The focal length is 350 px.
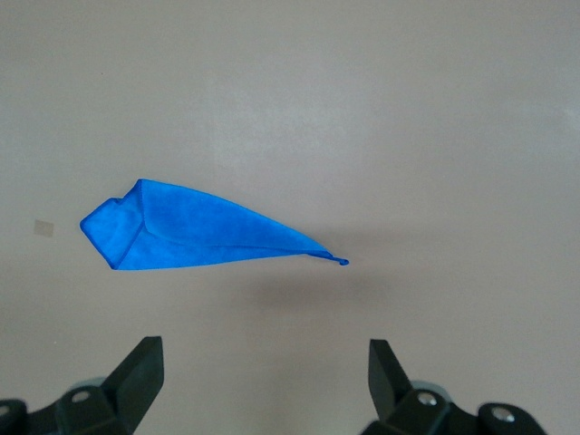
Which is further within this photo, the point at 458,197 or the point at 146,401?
the point at 458,197

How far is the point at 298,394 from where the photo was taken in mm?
595

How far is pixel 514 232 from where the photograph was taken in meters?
0.561

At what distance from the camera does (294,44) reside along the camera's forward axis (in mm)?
524

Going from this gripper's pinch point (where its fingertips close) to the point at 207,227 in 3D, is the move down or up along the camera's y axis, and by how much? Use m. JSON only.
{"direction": "up", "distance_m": 0.046}

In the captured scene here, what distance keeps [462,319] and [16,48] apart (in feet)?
2.682

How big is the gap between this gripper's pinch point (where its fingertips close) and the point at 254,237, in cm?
39.1

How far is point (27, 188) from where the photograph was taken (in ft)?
1.809

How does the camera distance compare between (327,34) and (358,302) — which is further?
(358,302)

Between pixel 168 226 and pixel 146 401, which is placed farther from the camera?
pixel 168 226

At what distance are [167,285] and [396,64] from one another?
501 mm

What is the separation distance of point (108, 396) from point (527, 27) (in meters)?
0.676

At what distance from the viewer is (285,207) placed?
21.89 inches

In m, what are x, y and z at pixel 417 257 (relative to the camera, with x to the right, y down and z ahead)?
(0.202, 0.063, 0.566)

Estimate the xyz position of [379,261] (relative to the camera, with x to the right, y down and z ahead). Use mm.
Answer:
(140, 69, 566)

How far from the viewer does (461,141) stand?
54.3 cm

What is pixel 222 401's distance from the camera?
59.7 cm

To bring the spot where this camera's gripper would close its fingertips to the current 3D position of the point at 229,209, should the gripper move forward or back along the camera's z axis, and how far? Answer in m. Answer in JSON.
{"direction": "forward", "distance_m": 0.382}

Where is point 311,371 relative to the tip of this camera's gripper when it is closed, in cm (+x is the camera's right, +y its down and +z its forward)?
(4.3, 19.7, 42.6)

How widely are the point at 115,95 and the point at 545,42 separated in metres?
0.657

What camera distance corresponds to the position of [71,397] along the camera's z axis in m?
0.107

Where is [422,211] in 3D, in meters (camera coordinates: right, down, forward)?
(0.207, -0.012, 0.556)

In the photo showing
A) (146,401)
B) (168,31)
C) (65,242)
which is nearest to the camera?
(146,401)

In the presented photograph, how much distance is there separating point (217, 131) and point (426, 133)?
1.062 feet

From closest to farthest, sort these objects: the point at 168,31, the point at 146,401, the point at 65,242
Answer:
the point at 146,401 → the point at 168,31 → the point at 65,242

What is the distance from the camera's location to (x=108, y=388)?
0.368 ft

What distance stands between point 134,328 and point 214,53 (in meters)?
0.459
